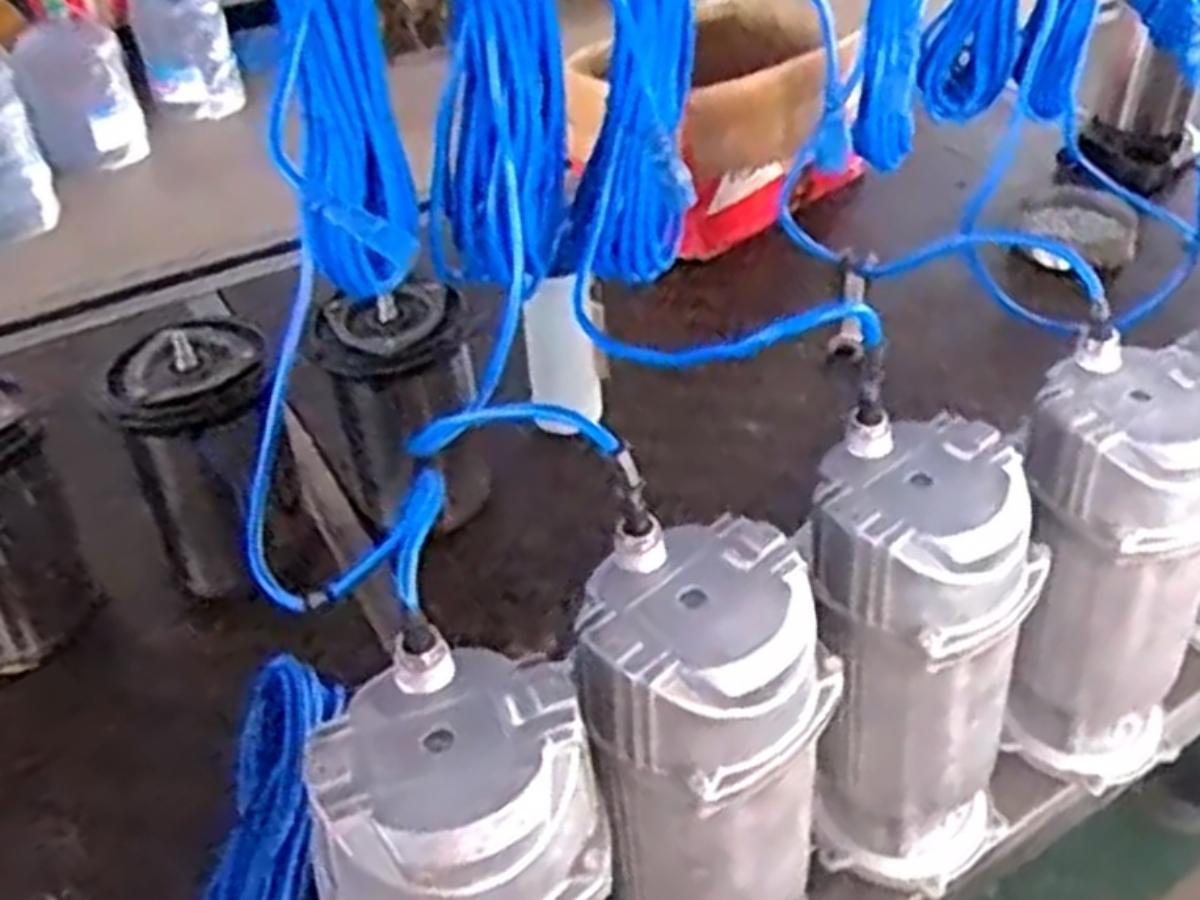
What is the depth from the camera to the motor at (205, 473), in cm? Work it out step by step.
Edge pixels: (166, 322), (241, 598)
Physical size parallel to the image plane ~ 23.9 cm
Size in pixels = sqrt((241 - 166)**2 + (598 - 322)**2) = 286 px
Focal length ~ 1210 px
Depth = focal length * physical size / size in pixels = 1210 * 23.9 / 286 = 101.1 cm
